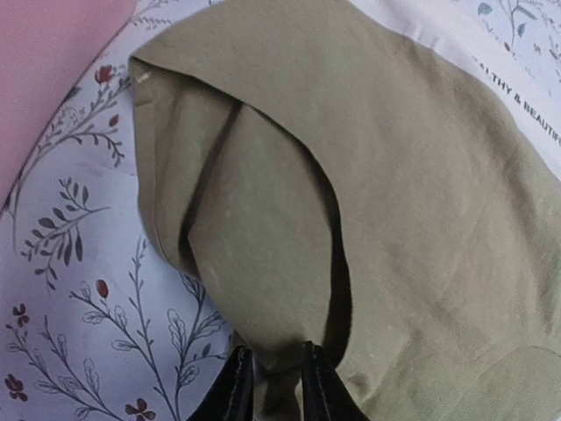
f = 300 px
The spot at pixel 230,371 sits 7.4 centimetres from the camera.
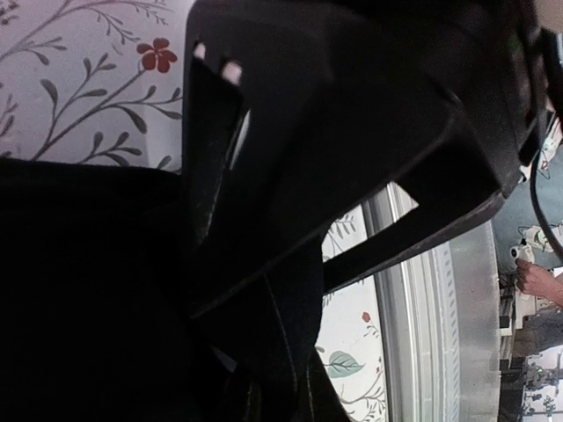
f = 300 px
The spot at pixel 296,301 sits 7.7 centimetres from the camera.
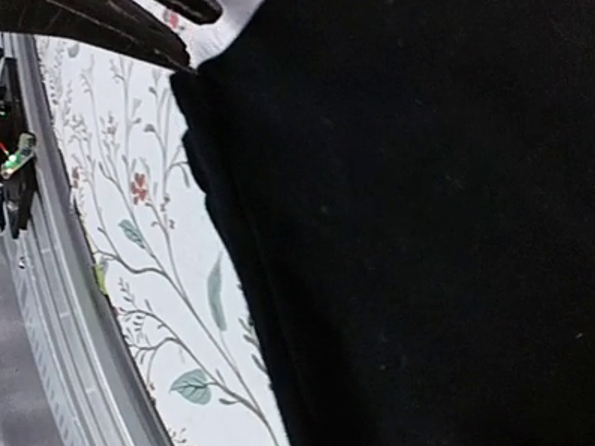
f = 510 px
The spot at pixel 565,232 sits 9.0 centimetres from the camera.
